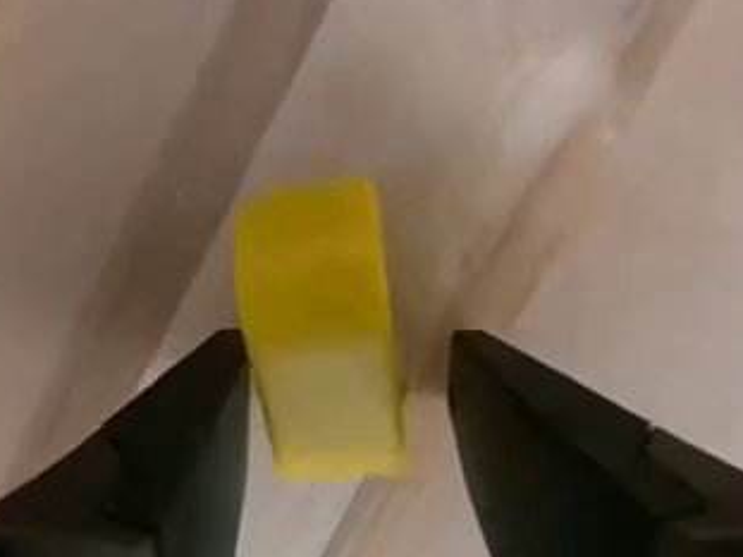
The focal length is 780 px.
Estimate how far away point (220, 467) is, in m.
0.08
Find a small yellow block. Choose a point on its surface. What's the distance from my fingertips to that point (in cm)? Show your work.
Where the fingertips would meet: at (361, 358), depth: about 10.9 cm
Small yellow block: at (321, 321), depth: about 9.2 cm
Forward = object depth - fingertip depth = 9.2 - 10.9 = -1.7 cm
Right of the fingertips: about -0.6 cm
Down from the fingertips: about -0.7 cm
Total distance = sqrt(forward^2 + right^2 + down^2) = sqrt((-1.7)^2 + (-0.6)^2 + (-0.7)^2) = 1.9 cm
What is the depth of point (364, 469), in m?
0.10
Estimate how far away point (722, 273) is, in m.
0.11
